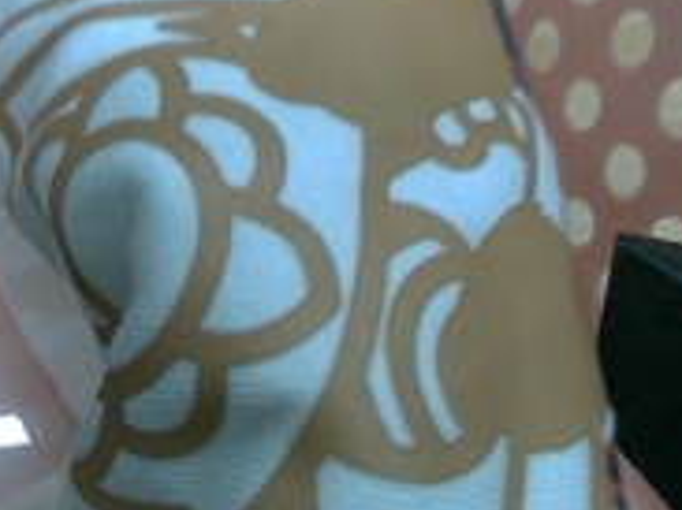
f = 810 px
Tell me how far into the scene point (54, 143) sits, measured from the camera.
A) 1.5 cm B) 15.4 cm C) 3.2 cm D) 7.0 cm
D
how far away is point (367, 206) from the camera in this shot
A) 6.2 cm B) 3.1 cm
A
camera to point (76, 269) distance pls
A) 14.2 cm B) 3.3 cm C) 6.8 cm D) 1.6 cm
C
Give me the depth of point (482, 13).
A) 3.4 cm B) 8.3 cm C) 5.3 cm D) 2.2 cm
B
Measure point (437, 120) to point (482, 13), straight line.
1.9 cm
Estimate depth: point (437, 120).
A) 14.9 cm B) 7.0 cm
B
